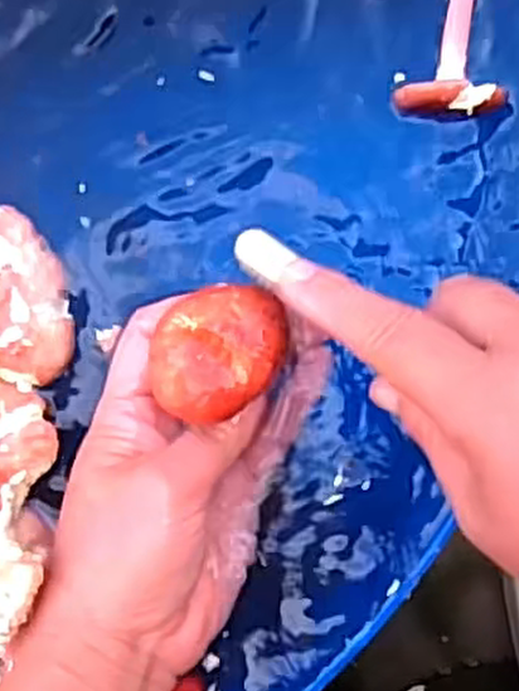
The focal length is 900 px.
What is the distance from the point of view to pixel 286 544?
1.163 ft

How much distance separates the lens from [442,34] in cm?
34.6

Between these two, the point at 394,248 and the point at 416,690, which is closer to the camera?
the point at 394,248

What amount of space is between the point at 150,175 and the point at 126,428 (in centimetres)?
10.1

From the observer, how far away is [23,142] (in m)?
0.37

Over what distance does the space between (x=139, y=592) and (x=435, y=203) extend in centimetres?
18.5

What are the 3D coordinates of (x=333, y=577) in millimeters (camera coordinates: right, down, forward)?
(29, 92, 352)

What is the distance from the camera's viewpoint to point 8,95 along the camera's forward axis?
374mm

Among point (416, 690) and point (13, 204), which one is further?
point (416, 690)

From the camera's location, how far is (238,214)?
1.181 ft

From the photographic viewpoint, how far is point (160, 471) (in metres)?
0.33

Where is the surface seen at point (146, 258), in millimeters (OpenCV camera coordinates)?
(-45, -34, 366)

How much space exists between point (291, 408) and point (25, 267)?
0.12 meters

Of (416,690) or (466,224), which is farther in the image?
(416,690)

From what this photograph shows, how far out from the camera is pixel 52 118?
0.37 m

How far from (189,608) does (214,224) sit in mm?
151

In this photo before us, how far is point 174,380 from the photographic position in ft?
1.08

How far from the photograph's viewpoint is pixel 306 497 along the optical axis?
1.159 ft

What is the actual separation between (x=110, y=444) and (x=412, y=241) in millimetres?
142

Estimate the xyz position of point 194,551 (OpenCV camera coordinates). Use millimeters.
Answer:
(-24, 77, 330)

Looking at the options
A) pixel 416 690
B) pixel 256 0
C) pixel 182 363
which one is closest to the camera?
pixel 182 363

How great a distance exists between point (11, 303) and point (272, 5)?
0.511 ft

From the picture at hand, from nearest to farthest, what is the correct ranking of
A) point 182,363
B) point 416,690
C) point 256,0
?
point 182,363 < point 256,0 < point 416,690
